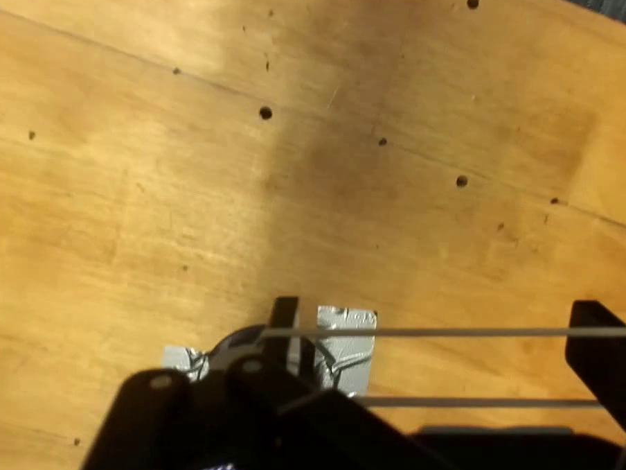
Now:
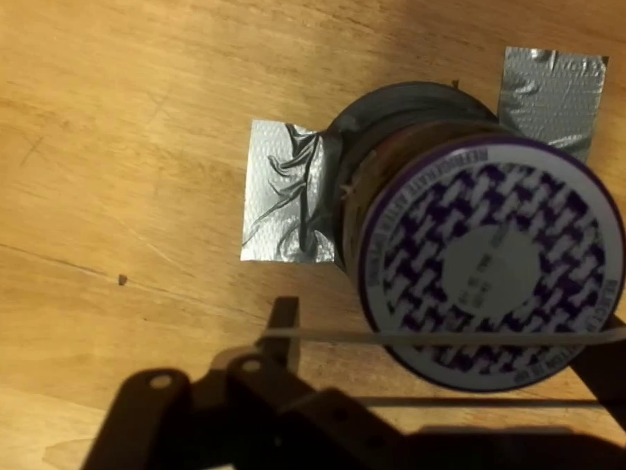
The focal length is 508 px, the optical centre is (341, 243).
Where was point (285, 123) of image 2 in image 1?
[185, 347]
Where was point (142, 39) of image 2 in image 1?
[96, 301]
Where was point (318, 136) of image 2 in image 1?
[205, 354]
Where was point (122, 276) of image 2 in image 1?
[77, 439]
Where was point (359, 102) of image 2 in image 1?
[230, 337]
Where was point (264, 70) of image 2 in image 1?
[172, 318]
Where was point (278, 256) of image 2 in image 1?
hidden
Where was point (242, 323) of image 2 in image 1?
hidden
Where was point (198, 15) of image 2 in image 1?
[131, 288]
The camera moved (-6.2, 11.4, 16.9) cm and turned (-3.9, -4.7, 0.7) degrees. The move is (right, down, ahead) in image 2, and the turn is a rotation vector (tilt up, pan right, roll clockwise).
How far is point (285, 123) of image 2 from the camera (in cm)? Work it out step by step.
Match in image 1: (185, 347)
Lens distortion: small
Corrected for the turn = (185, 347) rotated by (3.9, 4.7, -0.7) degrees = (232, 311)
Parallax in y = 311 - 123 = 188 px
Pixels from centre = 311 - 243 = 68 px
Depth = (focal length * move down - pixels from centre * move ahead) / parallax = (508 * 11.4 - 68 * 16.9) / 188 = (5791.2 - 1149.2) / 188 = 4642 / 188 = 24.7 cm
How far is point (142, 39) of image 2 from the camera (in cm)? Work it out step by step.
Match in image 1: (96, 301)
Lens distortion: small
Corrected for the turn = (96, 301) rotated by (3.9, 4.7, -0.7) degrees = (147, 267)
Parallax in y = 267 - 39 = 228 px
Pixels from centre = 267 - 243 = 24 px
Depth = (focal length * move down - pixels from centre * move ahead) / parallax = (508 * 11.4 - 24 * 16.9) / 228 = (5791.2 - 405.6) / 228 = 5385.6 / 228 = 23.6 cm
